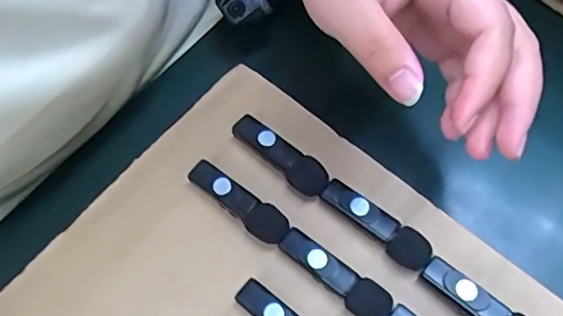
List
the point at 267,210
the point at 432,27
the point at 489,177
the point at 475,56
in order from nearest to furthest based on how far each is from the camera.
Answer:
the point at 475,56 < the point at 432,27 < the point at 267,210 < the point at 489,177

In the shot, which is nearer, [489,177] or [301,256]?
[301,256]

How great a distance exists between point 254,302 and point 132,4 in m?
0.169

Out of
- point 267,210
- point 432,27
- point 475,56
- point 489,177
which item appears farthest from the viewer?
point 489,177

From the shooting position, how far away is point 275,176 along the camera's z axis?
0.311m

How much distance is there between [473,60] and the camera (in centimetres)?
21.5

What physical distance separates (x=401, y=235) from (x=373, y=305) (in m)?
0.039

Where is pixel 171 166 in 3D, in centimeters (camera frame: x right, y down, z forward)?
(-6.6, 0.5, 31.5)

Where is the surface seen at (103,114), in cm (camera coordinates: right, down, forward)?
(-12.5, -3.1, 37.0)

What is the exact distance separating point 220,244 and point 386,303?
0.312ft

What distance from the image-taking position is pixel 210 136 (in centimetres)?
31.9

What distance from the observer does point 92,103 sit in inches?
13.55

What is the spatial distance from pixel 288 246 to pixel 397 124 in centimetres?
12.1

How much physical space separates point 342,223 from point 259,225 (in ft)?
0.155

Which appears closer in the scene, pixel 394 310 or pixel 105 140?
pixel 394 310

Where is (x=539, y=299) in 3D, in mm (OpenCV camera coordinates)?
(133, 73, 272)

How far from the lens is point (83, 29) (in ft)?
0.860

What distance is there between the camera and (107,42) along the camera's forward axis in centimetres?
27.9

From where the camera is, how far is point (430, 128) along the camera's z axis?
345mm

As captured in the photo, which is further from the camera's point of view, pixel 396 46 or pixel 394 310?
pixel 394 310

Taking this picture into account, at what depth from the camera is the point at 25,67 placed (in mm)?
253

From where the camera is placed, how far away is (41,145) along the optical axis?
34.2 cm

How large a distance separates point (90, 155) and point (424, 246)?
237 mm
